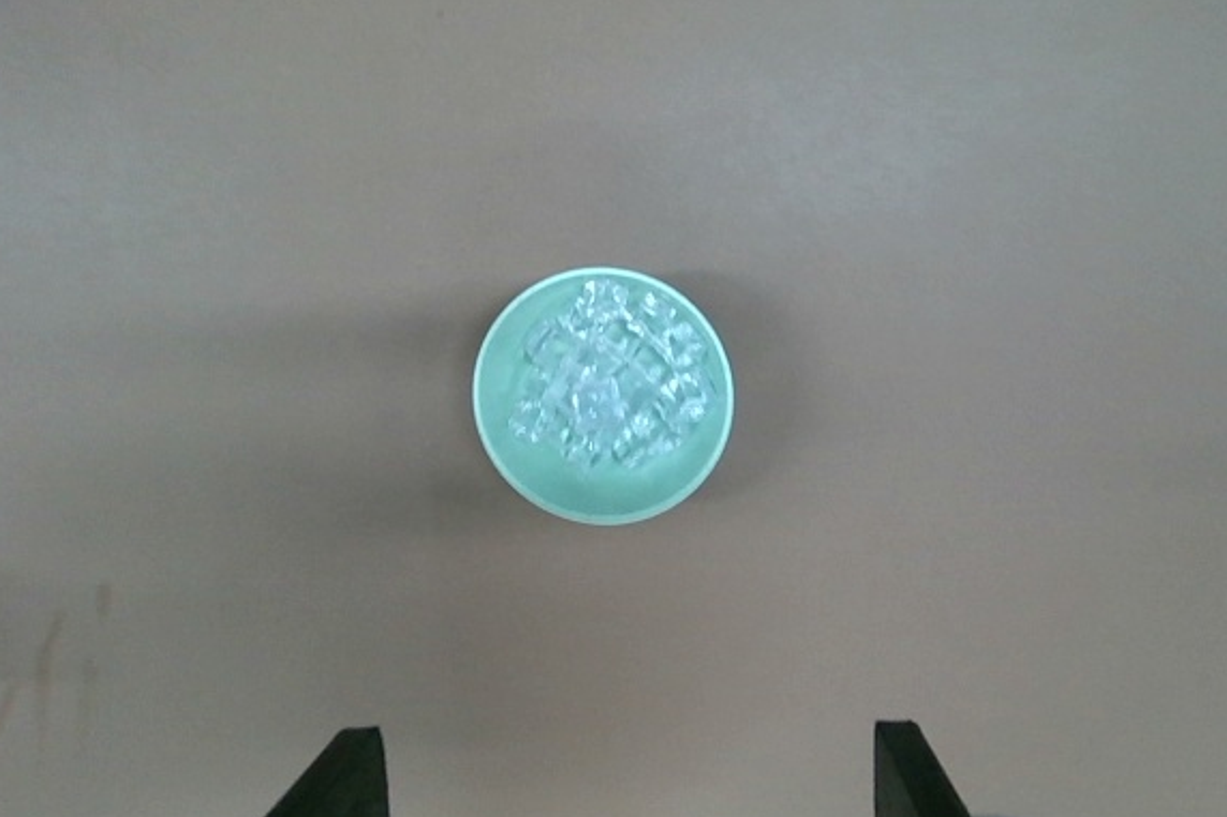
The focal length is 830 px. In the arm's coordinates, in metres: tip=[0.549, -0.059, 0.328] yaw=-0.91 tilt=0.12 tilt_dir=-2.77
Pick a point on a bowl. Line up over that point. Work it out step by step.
Bowl: at (515, 455)
Spot straight below the gripper: (678, 419)
Gap right in the image ≈ -0.088 m
Gap up in the image ≈ -0.017 m
Image right, in the arm's axes = (cos(yaw), sin(yaw)) = (cos(-0.91), sin(-0.91)) = (0.614, -0.790)
Image up, in the arm's axes = (-sin(yaw), cos(yaw)) = (0.790, 0.614)
Move = gap right × image right + gap up × image up = -0.088 × (0.614, -0.790) + (-0.017) × (0.790, 0.614) = (-0.067, 0.059) m
New position = tip + move = (0.549, -0.059) + (-0.067, 0.059) = (0.482, 0.000) m
Length of the move = √((-0.067)² + 0.059²) = 0.089 m
Lined up before the move (within 0.02 m)? 0.089 ≥ 0.02, so no
